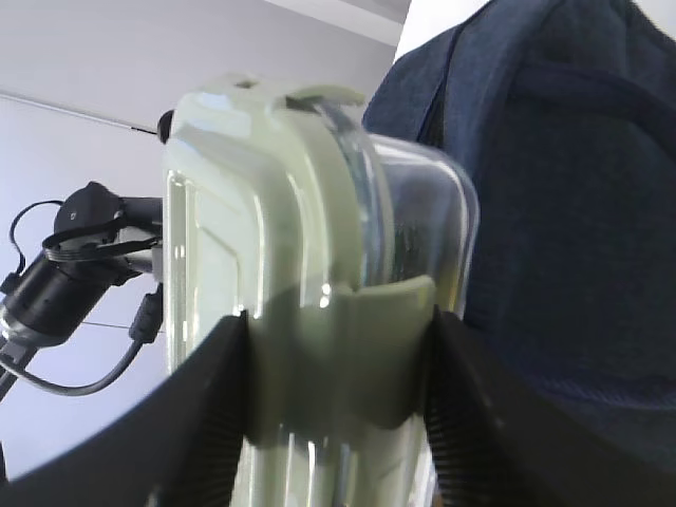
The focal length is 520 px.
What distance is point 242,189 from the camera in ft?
0.33

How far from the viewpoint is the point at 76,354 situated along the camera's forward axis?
141.3 centimetres

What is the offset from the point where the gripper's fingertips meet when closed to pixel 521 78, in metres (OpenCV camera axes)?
(0.072, -0.086, 0.082)

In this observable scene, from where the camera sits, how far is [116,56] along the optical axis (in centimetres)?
122.2

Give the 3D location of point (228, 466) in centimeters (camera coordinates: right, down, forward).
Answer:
(-2.0, 4.1, 9.3)

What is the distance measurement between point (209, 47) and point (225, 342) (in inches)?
51.78

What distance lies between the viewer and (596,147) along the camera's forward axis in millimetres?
211

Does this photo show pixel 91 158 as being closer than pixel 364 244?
No

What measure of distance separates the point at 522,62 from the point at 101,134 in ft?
4.03

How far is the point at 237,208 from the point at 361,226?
28mm

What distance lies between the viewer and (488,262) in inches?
8.35

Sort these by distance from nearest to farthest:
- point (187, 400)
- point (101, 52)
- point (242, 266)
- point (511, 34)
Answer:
point (187, 400) < point (242, 266) < point (511, 34) < point (101, 52)

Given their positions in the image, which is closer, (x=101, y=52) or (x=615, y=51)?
(x=615, y=51)

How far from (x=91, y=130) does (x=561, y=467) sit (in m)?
1.34

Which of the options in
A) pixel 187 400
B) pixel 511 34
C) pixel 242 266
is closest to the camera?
pixel 187 400

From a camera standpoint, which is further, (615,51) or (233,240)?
(615,51)

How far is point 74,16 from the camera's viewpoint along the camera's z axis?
1.18 metres

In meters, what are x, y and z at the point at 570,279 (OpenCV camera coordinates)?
(0.097, 0.019, 0.218)

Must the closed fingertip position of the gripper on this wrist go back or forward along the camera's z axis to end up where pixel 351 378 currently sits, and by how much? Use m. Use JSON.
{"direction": "back", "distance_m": 0.026}

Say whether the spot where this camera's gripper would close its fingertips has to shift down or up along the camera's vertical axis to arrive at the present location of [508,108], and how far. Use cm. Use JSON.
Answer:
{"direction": "up", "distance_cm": 7.5}

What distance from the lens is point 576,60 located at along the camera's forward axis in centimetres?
20.7

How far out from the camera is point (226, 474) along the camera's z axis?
0.09 meters

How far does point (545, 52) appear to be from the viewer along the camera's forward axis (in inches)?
8.07

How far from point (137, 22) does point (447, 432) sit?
4.408 feet

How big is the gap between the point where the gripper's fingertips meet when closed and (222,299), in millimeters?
29

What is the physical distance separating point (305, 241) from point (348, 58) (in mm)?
1391

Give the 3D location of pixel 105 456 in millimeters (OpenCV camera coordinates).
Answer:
(-30, 28, 66)
